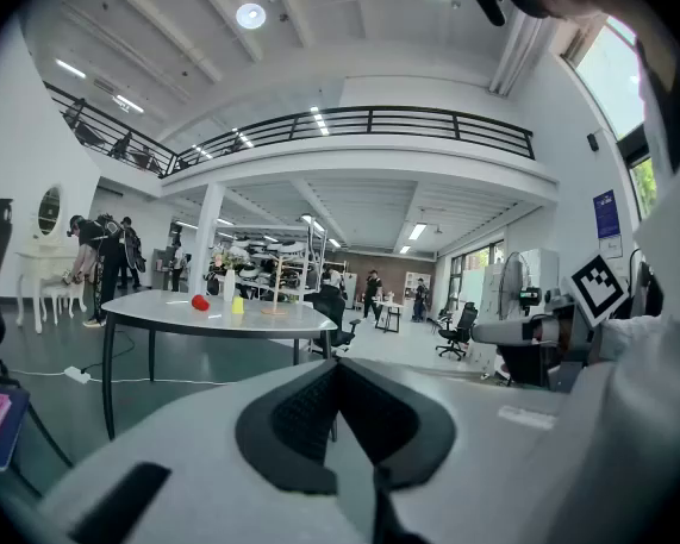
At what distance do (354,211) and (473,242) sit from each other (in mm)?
3119

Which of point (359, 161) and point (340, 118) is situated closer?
point (359, 161)

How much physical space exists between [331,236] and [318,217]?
839 millimetres

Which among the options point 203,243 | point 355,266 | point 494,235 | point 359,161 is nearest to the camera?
point 359,161

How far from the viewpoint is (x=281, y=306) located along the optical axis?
1.217 metres

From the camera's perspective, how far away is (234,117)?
136.58 inches

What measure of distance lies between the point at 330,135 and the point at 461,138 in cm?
194.8

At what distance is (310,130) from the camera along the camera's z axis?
8.122 ft

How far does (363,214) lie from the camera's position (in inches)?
169.04

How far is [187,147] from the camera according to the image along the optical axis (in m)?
4.470

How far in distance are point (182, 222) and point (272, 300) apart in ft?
16.292

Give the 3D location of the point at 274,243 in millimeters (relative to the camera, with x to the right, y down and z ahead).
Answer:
(-917, -403, 2410)

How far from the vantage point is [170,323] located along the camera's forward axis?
510 millimetres

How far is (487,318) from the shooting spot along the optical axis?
2.451m

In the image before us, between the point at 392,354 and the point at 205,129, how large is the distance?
7.748 metres

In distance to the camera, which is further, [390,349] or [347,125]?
[390,349]

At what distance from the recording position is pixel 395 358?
287.5 cm

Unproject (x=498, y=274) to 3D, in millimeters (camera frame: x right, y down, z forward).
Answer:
(2520, 39, 2347)

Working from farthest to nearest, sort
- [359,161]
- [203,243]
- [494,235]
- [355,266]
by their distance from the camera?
1. [355,266]
2. [494,235]
3. [203,243]
4. [359,161]

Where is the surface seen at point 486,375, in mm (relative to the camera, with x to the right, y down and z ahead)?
(2199, 1545, 2049)

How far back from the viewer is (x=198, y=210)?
4.423 meters

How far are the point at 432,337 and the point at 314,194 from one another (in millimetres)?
4542
